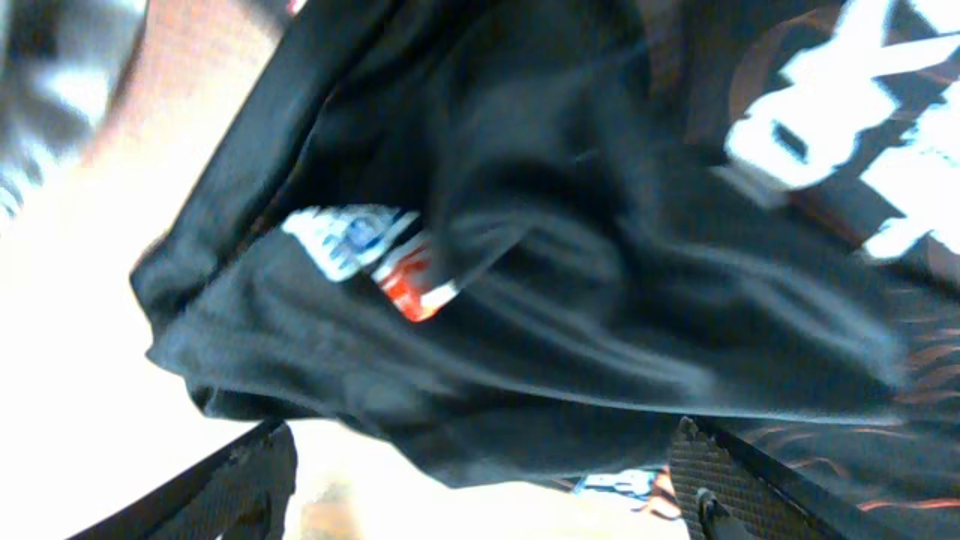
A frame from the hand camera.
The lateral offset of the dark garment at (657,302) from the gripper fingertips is 5 cm to the right.
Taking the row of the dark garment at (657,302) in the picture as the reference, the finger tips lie below it.
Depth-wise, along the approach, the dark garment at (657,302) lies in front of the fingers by 6 cm.
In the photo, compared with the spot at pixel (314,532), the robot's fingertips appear higher.
